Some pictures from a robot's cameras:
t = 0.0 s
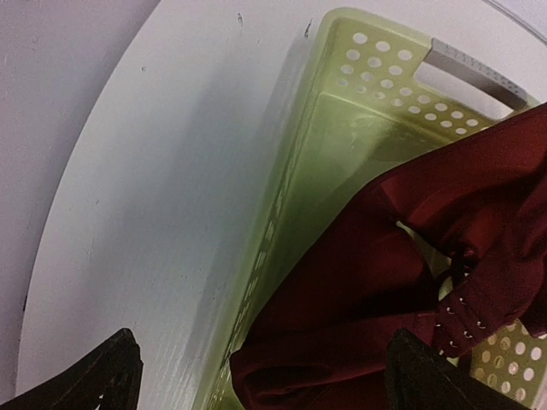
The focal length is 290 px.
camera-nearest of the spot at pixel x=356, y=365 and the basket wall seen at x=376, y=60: The spot at pixel x=356, y=365.
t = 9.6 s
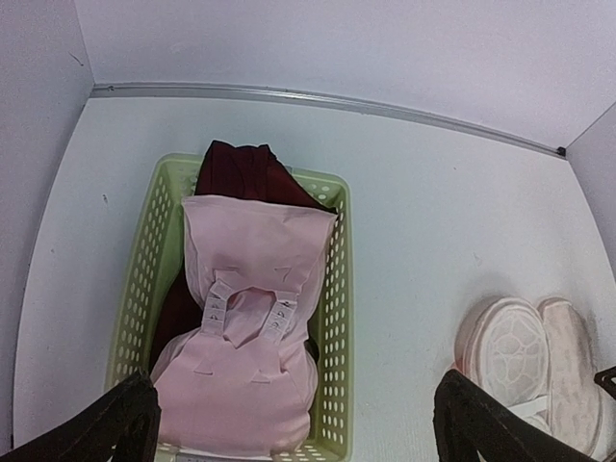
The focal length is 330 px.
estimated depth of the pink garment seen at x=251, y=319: 10.7 inches.
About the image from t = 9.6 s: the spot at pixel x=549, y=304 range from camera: 17.3 inches.
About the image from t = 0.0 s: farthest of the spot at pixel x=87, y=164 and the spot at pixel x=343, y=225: The spot at pixel x=87, y=164.
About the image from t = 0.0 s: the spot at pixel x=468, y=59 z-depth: 5.2 inches.
